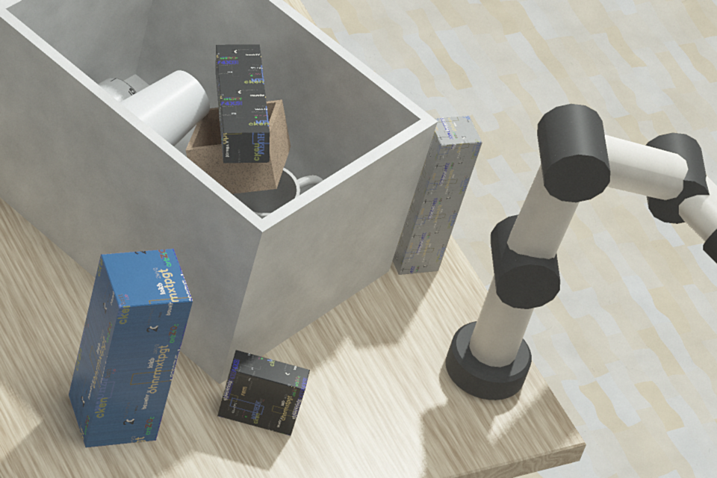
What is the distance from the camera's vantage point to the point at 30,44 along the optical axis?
119.90 inches

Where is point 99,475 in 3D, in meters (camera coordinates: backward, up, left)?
(-2.966, -0.226, 0.248)

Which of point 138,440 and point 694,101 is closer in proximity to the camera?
point 138,440

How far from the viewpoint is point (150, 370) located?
2927 millimetres

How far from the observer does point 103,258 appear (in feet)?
9.461

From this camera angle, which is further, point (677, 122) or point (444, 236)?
point (677, 122)

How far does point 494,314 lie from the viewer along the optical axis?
3086 millimetres

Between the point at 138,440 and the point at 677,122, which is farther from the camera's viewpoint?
the point at 677,122

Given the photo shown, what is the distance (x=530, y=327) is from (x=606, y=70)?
596mm

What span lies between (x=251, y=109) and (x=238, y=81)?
0.060 meters

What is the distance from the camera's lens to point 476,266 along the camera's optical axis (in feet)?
14.634

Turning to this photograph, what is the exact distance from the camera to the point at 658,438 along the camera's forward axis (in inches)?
169.32

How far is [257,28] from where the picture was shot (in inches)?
125.83

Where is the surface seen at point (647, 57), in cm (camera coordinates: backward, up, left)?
(-487.1, 28.5, -45.5)

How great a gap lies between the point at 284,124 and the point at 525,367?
1.140ft

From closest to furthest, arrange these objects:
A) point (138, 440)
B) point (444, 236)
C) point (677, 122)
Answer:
point (138, 440)
point (444, 236)
point (677, 122)

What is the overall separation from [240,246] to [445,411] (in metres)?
0.306

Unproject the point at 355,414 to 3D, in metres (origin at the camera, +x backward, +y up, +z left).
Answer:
(-3.093, -0.175, 0.003)

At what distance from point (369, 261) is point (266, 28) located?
0.860 ft

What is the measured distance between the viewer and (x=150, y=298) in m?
2.862

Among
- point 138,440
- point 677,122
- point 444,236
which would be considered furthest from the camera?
point 677,122

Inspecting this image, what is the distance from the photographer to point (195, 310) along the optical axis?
3054 mm

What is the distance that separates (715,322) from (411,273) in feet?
4.353
